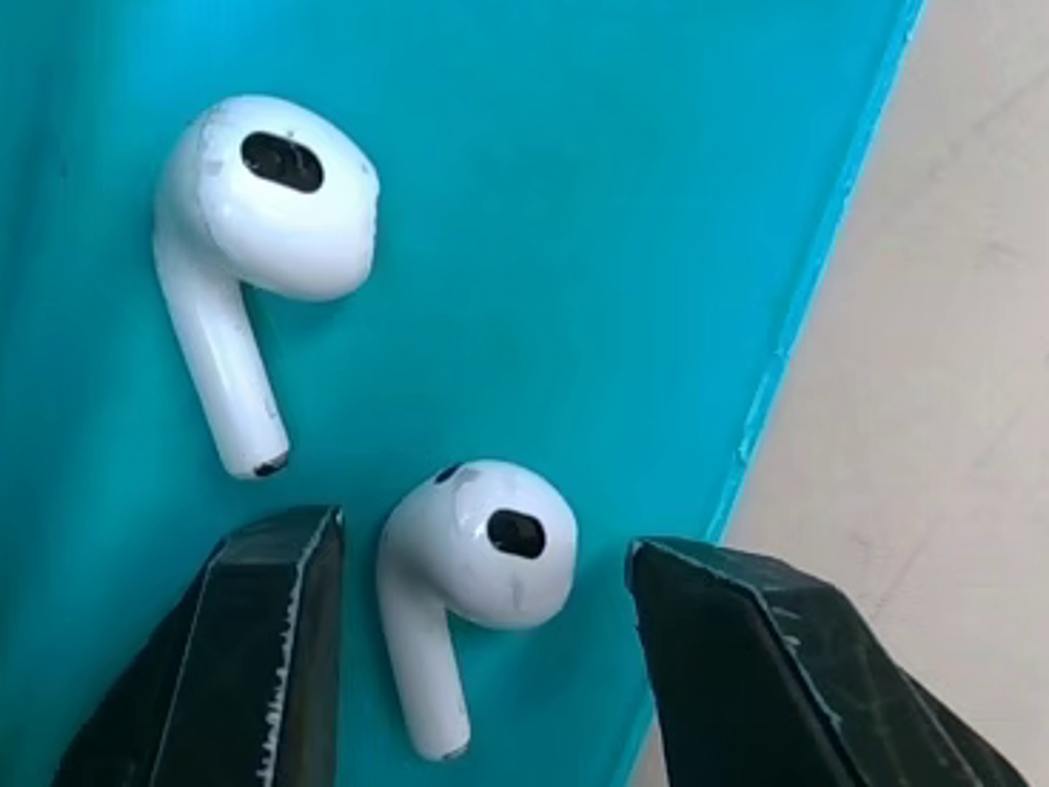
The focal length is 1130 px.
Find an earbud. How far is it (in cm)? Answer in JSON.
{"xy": [269, 195], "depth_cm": 8.5}
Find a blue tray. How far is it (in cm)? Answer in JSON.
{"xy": [605, 38], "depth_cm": 9.6}
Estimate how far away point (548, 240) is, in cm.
9.9
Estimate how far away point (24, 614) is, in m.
0.097
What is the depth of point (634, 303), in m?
0.103
